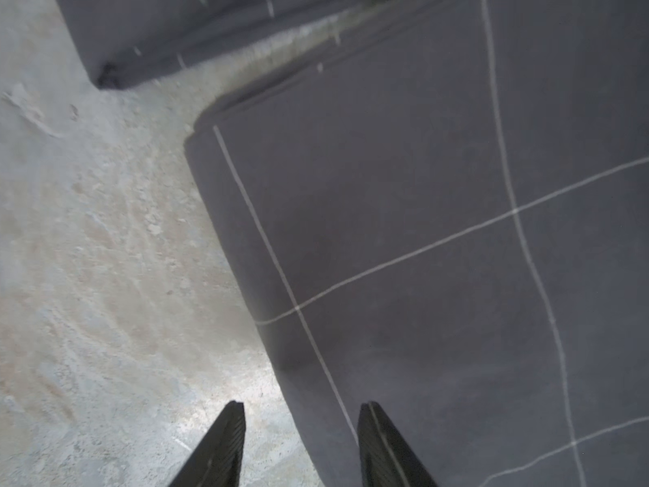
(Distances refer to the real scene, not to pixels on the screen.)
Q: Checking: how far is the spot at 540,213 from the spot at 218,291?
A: The spot at 218,291 lies at a distance from the spot at 540,213 of about 13.1cm.
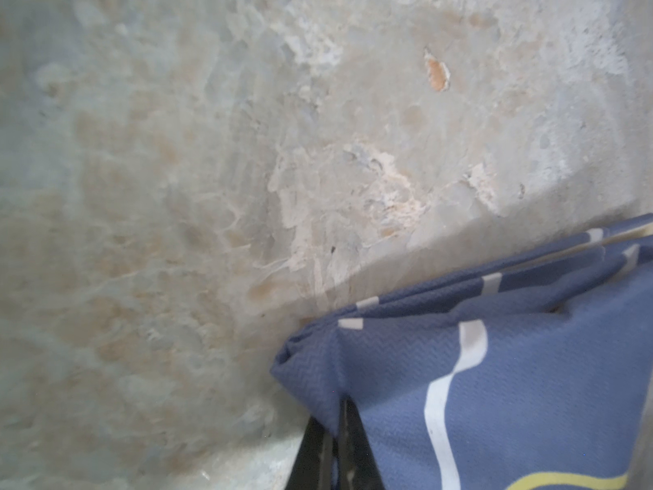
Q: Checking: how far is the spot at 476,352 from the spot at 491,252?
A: The spot at 491,252 lies at a distance from the spot at 476,352 of about 3.7cm.
